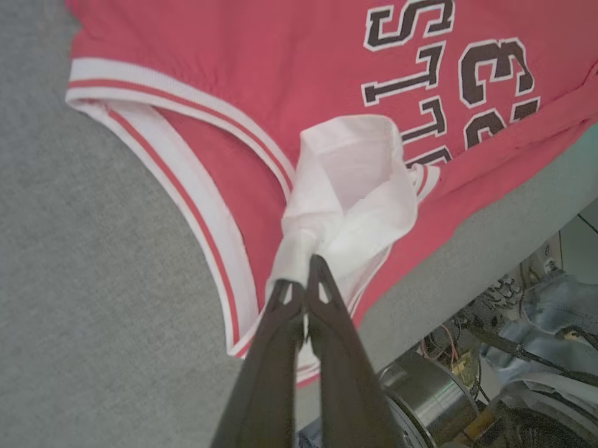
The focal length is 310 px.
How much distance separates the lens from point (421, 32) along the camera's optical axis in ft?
0.62

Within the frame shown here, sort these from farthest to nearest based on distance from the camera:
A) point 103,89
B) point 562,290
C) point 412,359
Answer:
point 562,290, point 412,359, point 103,89

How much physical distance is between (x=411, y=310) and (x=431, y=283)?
2.8 centimetres

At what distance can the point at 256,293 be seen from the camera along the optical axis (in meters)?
0.18

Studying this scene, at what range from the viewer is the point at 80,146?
135 mm

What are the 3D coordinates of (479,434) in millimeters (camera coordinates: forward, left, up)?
(350, -223, -260)

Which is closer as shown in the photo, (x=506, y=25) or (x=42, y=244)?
(x=42, y=244)

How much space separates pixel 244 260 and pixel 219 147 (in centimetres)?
6.2

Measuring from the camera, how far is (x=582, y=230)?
88.9 cm

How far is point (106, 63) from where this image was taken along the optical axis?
5.17 inches

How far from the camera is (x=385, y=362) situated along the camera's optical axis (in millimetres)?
256

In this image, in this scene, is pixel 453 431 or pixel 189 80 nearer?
pixel 189 80

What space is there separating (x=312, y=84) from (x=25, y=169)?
0.14 meters

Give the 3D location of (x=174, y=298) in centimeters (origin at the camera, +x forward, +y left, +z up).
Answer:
(16.1, 6.6, -4.0)

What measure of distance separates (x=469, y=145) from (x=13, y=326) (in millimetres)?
288

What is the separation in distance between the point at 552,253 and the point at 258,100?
1089 mm

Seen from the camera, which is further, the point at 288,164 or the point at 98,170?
the point at 288,164

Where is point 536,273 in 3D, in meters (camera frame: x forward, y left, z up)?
(0.865, -0.705, -0.146)

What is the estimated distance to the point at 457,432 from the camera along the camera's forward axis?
376 mm

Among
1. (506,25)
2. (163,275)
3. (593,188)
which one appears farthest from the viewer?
(593,188)

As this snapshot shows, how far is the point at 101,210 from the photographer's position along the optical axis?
0.14 meters

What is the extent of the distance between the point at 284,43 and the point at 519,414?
0.46 m

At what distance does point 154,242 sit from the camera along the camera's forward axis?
0.501ft
